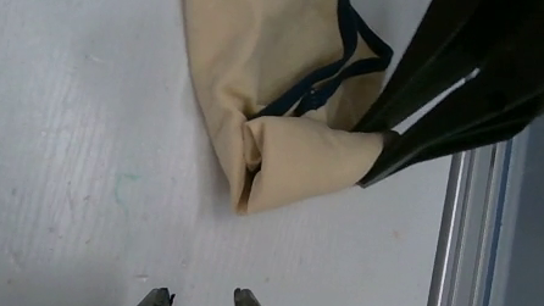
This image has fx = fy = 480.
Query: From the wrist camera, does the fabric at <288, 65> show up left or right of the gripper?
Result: right
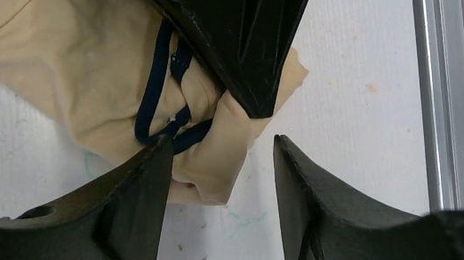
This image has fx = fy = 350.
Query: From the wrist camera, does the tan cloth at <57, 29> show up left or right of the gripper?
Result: left
